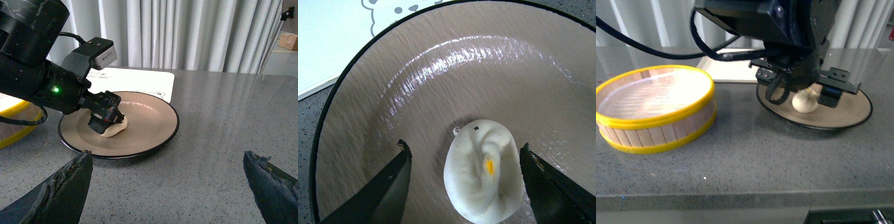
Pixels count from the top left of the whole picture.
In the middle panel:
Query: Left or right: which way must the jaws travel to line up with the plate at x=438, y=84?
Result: I'm going with left.
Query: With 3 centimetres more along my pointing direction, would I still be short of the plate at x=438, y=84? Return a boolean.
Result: true
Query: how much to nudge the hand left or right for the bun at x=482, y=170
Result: Just about 11 millimetres right.
